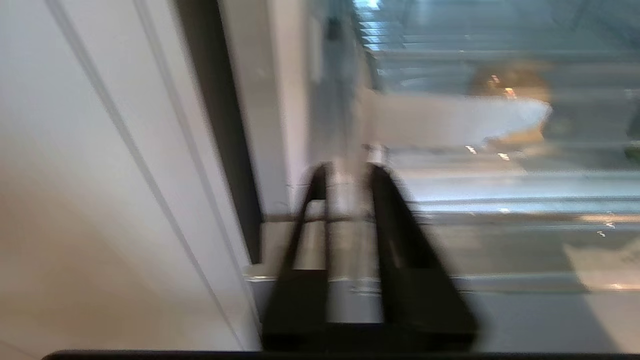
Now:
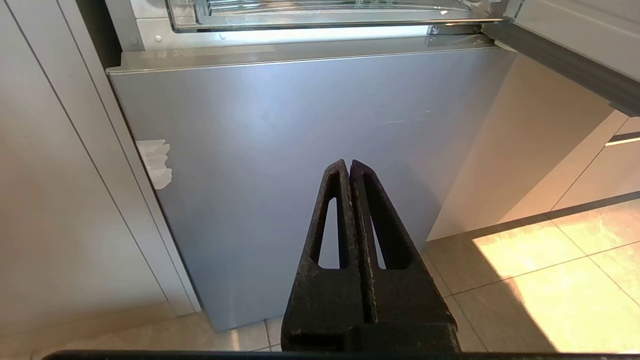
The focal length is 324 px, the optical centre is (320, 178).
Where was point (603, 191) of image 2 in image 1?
out of view
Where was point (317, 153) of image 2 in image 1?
out of view
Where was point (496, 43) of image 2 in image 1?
out of view
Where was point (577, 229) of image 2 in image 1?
out of view
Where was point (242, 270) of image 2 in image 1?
out of view
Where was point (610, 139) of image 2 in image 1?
out of view
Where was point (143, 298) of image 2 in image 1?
out of view
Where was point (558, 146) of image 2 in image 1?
out of view
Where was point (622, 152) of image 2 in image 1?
out of view
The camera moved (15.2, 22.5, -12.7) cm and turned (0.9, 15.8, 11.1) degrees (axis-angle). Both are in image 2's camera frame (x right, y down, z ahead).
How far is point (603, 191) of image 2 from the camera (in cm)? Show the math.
Match in image 1: out of view, so can't triangulate
Depth ≈ 113.9 cm
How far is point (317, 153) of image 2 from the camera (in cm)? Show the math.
Match in image 1: out of view, so can't triangulate
Depth ≈ 53.3 cm
